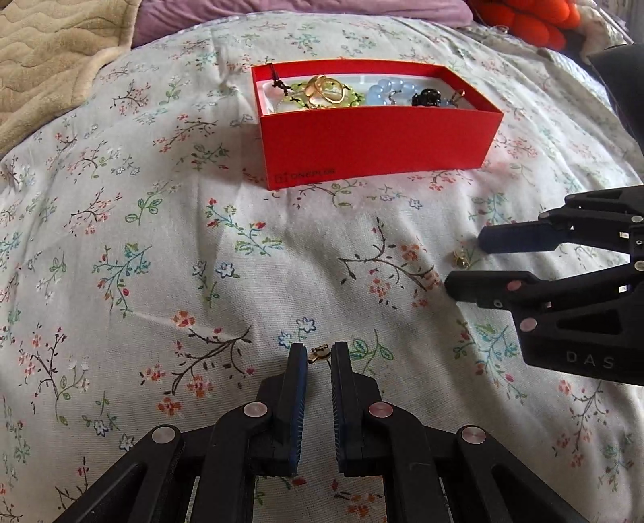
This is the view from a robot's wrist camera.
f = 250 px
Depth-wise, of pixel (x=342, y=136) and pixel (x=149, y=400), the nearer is pixel (x=149, y=400).
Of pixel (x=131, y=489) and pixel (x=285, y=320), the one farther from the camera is pixel (x=285, y=320).
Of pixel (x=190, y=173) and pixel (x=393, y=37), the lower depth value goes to pixel (x=190, y=173).
